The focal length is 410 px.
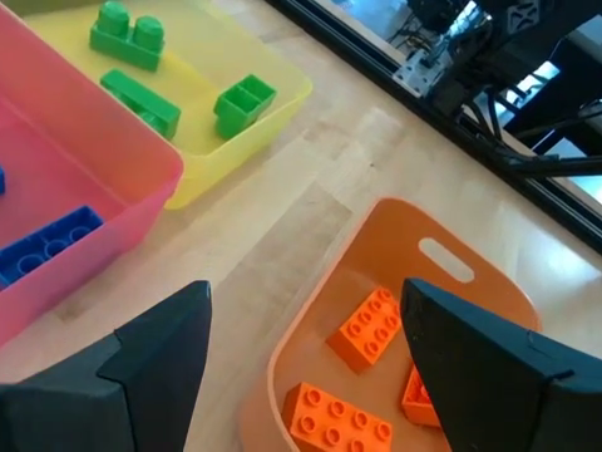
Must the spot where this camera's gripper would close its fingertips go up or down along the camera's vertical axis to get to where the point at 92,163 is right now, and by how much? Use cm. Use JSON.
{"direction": "up", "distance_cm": 6.4}

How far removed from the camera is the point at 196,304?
88mm

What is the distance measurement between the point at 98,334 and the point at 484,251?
0.41 m

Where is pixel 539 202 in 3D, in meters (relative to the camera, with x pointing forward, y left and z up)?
(0.600, -0.336, 0.033)

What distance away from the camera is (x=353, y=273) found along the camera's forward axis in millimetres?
338

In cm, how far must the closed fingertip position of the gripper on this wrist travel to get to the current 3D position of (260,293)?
18.6

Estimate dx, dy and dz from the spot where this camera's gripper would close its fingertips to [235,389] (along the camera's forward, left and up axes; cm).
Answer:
(13.1, 4.1, -7.9)

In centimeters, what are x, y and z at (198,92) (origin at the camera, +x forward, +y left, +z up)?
(39.9, 10.3, 13.3)

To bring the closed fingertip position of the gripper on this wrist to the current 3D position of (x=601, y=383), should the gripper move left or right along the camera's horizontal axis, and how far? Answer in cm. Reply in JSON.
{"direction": "right", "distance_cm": 4.0}

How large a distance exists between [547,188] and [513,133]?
6.88 inches

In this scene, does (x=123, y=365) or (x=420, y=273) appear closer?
(x=123, y=365)

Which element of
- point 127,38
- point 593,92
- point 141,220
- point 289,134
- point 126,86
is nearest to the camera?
point 141,220

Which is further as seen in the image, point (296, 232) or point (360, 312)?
point (296, 232)

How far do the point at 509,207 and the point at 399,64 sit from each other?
0.27 metres

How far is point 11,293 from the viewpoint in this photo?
0.16 meters

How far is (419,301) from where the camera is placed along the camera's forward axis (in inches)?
3.74

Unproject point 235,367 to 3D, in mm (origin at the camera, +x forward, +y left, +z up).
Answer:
(249, 41, -88)

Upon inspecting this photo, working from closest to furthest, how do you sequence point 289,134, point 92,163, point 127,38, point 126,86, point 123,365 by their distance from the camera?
point 123,365 → point 92,163 → point 126,86 → point 127,38 → point 289,134

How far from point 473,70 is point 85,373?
24.48 inches

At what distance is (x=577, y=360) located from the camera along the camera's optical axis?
0.07 m

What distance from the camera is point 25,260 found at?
0.20 metres

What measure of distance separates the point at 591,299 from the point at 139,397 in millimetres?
591

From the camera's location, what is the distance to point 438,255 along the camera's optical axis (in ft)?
1.07

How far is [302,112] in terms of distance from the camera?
467mm

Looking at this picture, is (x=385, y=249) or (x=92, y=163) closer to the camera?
(x=92, y=163)

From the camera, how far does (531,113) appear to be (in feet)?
2.84

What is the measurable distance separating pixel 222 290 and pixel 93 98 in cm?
15.0
